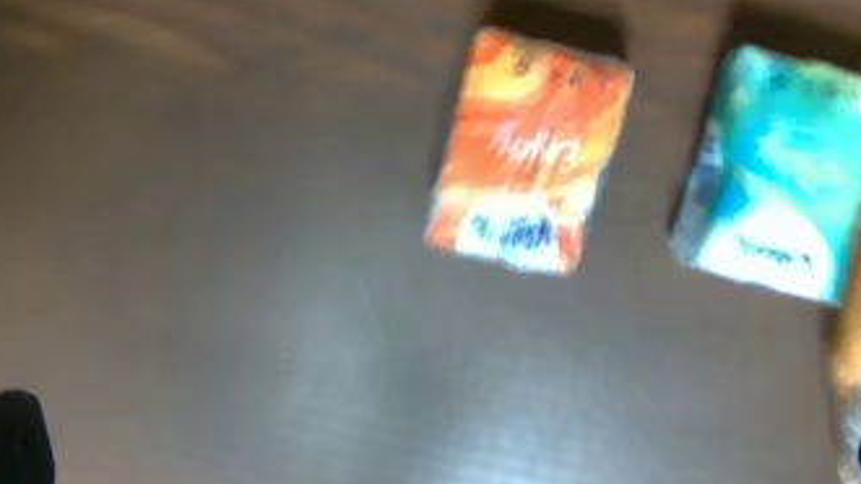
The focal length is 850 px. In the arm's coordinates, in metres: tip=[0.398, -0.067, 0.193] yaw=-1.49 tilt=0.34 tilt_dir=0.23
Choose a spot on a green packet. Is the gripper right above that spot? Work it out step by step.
Green packet: at (802, 118)
Where the gripper would land: (475, 182)
Error right in the picture ≈ 0.101 m
Error up in the picture ≈ 0.022 m
Picture right, in the arm's axes = (cos(yaw), sin(yaw)) = (cos(-1.49), sin(-1.49)) = (0.081, -0.997)
Picture up, in the arm's axes = (-sin(yaw), cos(yaw)) = (0.997, 0.081)
Move = error right × picture right + error up × picture up = 0.101 × (0.081, -0.997) + 0.022 × (0.997, 0.081) = (0.030, -0.099) m
Target = tip + move = (0.398, -0.067) + (0.030, -0.099) = (0.428, -0.166) m
Length of the move = √(0.030² + (-0.099)²) = 0.103 m
Lined up (within 0.02 m)? 0.103 ≥ 0.02, so no
